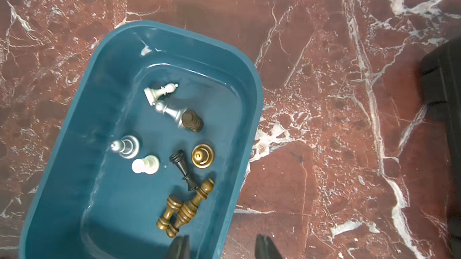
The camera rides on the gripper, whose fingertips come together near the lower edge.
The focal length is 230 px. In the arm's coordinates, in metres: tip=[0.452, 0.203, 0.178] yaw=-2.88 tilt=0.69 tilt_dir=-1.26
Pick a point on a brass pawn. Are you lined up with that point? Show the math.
Brass pawn: pixel (186, 213)
Spot straight below the gripper: (226, 211)
Gap right in the image ≈ -0.041 m
Gap up in the image ≈ -0.010 m
Image right, in the arm's axes = (cos(yaw), sin(yaw)) = (cos(-2.88), sin(-2.88)) = (-0.966, -0.259)
Image up, in the arm's axes = (-sin(yaw), cos(yaw)) = (0.259, -0.966)
Move = gap right × image right + gap up × image up = -0.041 × (-0.966, -0.259) + (-0.010) × (0.259, -0.966) = (0.037, 0.020) m
Target = tip + move = (0.452, 0.203) + (0.037, 0.020) = (0.489, 0.223) m
Distance to move = √(0.037² + 0.020²) = 0.042 m
Lined up (within 0.02 m)? 0.042 ≥ 0.02, so no
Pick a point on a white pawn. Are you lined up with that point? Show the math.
White pawn: pixel (146, 164)
Spot straight below the gripper: (226, 211)
Gap right in the image ≈ -0.086 m
Gap up in the image ≈ 0.037 m
Image right, in the arm's axes = (cos(yaw), sin(yaw)) = (cos(-2.88), sin(-2.88)) = (-0.966, -0.259)
Image up, in the arm's axes = (-sin(yaw), cos(yaw)) = (0.259, -0.966)
Move = gap right × image right + gap up × image up = -0.086 × (-0.966, -0.259) + 0.037 × (0.259, -0.966) = (0.093, -0.013) m
Target = tip + move = (0.452, 0.203) + (0.093, -0.013) = (0.545, 0.190) m
Distance to move = √(0.093² + (-0.013)²) = 0.094 m
Lined up (within 0.02 m)? 0.094 ≥ 0.02, so no
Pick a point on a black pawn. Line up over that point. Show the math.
Black pawn: pixel (177, 158)
Spot straight below the gripper: (226, 211)
Gap right in the image ≈ -0.052 m
Gap up in the image ≈ 0.042 m
Image right, in the arm's axes = (cos(yaw), sin(yaw)) = (cos(-2.88), sin(-2.88)) = (-0.966, -0.259)
Image up, in the arm's axes = (-sin(yaw), cos(yaw)) = (0.259, -0.966)
Move = gap right × image right + gap up × image up = -0.052 × (-0.966, -0.259) + 0.042 × (0.259, -0.966) = (0.061, -0.027) m
Target = tip + move = (0.452, 0.203) + (0.061, -0.027) = (0.513, 0.176) m
Distance to move = √(0.061² + (-0.027)²) = 0.067 m
Already lined up (within 0.02 m)? 0.067 ≥ 0.02, so no
